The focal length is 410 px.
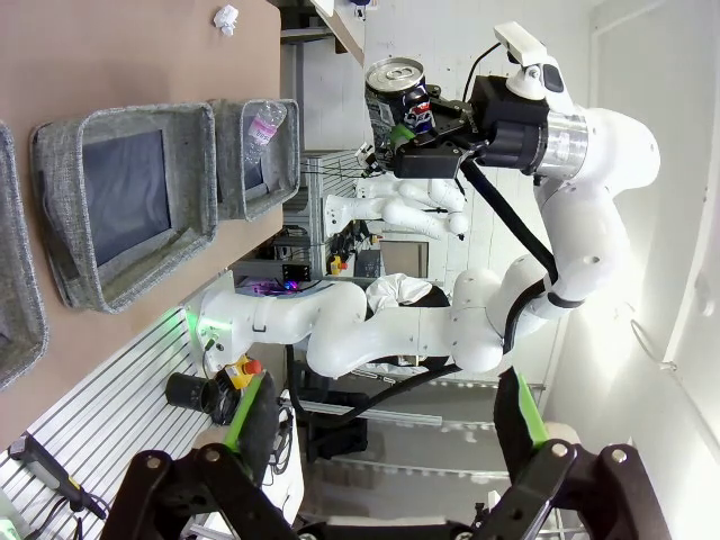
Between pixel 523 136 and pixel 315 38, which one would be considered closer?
pixel 523 136

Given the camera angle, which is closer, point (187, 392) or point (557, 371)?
point (187, 392)

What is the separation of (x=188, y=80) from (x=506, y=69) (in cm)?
302.5

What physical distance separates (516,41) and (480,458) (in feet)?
11.46

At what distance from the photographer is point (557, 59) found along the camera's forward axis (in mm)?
2722

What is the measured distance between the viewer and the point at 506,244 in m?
3.32

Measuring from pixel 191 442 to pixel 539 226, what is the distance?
3102mm

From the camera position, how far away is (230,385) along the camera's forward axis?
3.490ft

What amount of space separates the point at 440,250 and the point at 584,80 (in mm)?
1942

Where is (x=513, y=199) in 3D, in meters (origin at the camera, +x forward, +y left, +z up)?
(3.178, -1.245, 0.631)

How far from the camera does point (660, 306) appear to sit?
6.163ft

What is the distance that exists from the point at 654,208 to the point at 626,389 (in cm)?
116.6

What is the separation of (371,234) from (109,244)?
2537 millimetres

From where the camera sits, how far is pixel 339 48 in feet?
9.45

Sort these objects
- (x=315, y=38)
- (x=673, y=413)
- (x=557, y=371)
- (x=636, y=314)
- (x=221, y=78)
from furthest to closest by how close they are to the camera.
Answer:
(x=557, y=371) > (x=315, y=38) > (x=636, y=314) > (x=673, y=413) > (x=221, y=78)

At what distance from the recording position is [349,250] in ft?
8.00

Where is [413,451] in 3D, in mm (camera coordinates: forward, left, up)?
(3308, -441, -1523)

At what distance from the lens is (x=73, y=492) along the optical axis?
48.1cm

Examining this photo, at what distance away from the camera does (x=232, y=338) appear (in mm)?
948

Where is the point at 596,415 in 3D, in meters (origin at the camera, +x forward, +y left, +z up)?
(2.582, -1.750, -1.043)

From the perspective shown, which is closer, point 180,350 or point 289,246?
point 180,350

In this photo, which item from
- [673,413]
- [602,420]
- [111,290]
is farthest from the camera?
[602,420]

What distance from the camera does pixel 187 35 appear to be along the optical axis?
0.56m
